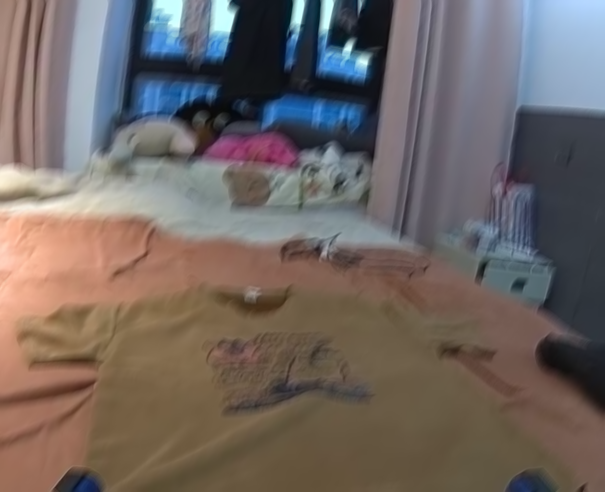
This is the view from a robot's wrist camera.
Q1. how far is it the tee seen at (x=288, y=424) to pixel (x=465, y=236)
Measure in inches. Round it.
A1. 67 inches

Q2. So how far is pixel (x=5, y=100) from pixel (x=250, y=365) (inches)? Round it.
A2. 63 inches

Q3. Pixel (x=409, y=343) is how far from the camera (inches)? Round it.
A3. 28 inches

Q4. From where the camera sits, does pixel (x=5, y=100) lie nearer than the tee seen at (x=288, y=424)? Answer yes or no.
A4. No

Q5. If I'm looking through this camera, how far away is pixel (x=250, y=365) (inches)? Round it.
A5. 24 inches

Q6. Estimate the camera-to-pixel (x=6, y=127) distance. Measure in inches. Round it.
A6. 62 inches

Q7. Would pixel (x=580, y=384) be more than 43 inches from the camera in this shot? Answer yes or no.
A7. No

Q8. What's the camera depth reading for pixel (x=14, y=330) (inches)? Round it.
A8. 26 inches

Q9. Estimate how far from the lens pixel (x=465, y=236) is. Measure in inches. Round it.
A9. 79 inches

